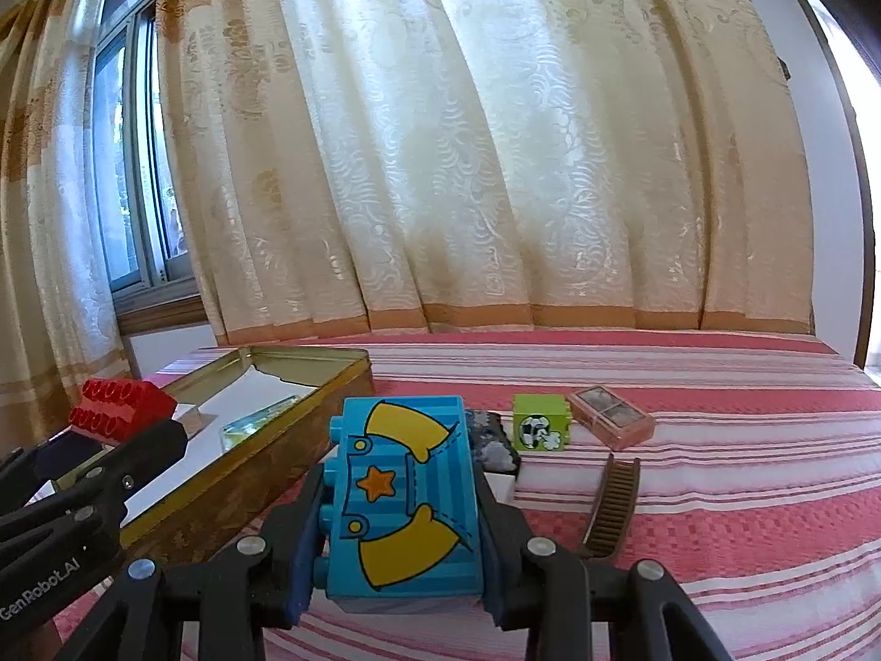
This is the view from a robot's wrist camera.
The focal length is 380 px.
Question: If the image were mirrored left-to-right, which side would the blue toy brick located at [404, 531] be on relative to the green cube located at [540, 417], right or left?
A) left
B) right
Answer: B

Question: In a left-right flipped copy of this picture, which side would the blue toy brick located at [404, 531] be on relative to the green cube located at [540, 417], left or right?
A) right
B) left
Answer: A

